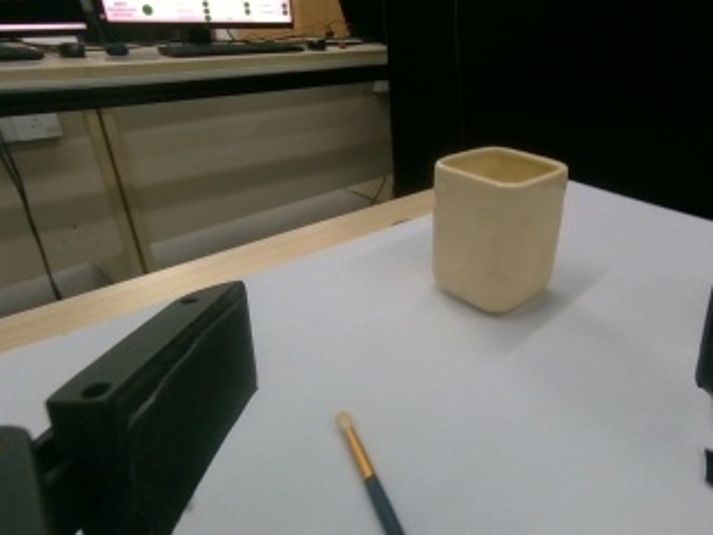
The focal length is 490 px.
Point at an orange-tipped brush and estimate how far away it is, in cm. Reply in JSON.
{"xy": [366, 469], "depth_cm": 24.8}
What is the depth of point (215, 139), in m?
1.441
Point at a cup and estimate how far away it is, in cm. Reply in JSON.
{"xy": [500, 228], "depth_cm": 34.3}
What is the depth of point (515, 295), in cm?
37.5
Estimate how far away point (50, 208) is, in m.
1.201
